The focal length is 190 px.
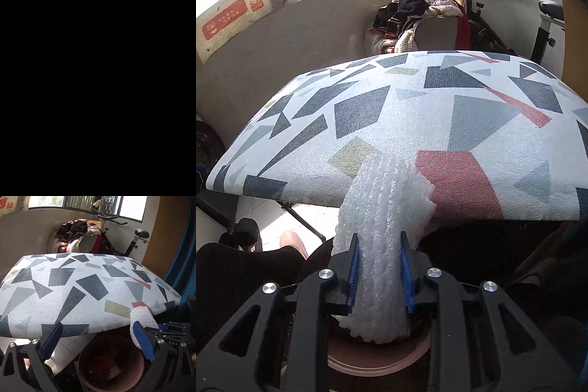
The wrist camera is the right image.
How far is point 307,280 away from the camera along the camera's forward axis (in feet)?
0.232

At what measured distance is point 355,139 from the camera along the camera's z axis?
0.224 meters

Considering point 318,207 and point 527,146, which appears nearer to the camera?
point 527,146

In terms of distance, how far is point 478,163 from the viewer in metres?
0.165

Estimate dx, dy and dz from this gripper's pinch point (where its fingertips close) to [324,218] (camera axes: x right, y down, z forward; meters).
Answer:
(-0.290, 0.066, 0.654)

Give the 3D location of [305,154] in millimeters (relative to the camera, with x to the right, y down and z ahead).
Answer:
(-118, -57, 232)

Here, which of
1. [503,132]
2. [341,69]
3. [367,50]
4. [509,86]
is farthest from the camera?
[367,50]

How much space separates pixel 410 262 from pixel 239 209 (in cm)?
137.0

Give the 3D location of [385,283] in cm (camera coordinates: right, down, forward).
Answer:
(-0.3, 4.8, 9.5)

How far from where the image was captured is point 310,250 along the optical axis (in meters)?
0.697

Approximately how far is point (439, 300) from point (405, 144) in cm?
16.8

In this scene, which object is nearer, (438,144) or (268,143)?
(438,144)

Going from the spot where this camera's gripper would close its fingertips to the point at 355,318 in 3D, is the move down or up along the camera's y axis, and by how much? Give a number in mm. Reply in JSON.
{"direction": "down", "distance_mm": 40}

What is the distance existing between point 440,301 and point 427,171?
127 millimetres

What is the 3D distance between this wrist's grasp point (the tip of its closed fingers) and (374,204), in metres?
0.033

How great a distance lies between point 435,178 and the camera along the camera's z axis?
16.6 cm

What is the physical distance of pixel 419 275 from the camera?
0.262ft

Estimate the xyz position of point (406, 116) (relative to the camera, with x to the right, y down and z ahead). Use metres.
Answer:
(0.020, -0.105, 0.232)

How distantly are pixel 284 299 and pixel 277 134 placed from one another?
1.117ft

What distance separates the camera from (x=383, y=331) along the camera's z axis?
0.090m

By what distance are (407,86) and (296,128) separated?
0.214 metres

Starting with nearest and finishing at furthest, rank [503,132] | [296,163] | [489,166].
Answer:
[489,166]
[503,132]
[296,163]

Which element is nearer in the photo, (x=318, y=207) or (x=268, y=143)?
(x=268, y=143)

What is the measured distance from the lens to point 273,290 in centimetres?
6.0

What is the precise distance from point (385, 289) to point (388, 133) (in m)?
0.178

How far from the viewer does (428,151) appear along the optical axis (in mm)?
187

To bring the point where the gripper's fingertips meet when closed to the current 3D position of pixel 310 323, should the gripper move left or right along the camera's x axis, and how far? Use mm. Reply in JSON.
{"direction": "left", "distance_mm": 19}
